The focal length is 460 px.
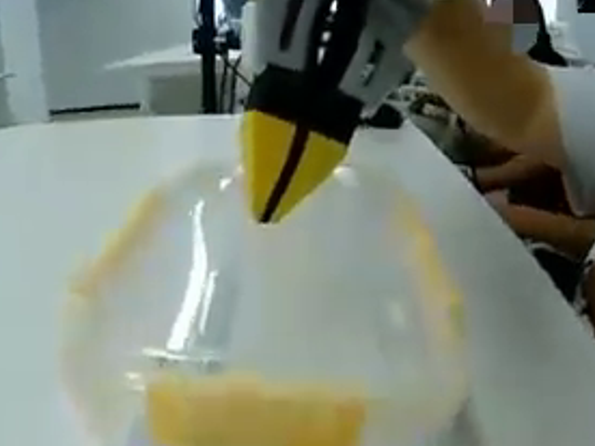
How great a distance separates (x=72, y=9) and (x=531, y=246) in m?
5.19

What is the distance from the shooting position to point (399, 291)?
309 mm

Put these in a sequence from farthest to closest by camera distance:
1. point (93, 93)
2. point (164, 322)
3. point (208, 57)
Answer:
point (93, 93) → point (208, 57) → point (164, 322)

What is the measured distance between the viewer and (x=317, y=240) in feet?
1.22

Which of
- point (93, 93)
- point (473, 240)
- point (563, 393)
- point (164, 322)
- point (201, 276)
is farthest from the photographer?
point (93, 93)

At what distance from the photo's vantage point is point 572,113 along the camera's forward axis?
34.4cm

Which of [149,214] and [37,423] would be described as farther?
[149,214]

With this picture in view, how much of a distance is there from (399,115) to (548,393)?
623 millimetres

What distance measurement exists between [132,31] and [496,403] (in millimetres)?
5106

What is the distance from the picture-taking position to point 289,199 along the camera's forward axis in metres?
0.21

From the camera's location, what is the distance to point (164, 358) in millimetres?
237

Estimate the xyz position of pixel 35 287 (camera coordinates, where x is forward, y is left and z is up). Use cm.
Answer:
(29.6, 19.4, -4.7)

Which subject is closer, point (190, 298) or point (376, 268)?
point (190, 298)

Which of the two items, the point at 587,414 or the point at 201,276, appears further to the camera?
the point at 201,276

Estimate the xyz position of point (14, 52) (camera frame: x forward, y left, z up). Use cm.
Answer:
(366.1, 274.8, 176.2)

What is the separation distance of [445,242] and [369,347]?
158 mm

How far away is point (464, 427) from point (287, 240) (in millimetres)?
214

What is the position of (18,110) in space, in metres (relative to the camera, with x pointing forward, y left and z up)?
(3.819, 2.733, 1.170)

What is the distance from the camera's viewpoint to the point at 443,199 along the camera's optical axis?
46.4 centimetres

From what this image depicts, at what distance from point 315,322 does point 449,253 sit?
5.74 inches

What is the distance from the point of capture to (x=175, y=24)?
4428 mm

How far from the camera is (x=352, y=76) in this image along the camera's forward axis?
0.20m

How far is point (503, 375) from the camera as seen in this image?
0.23m
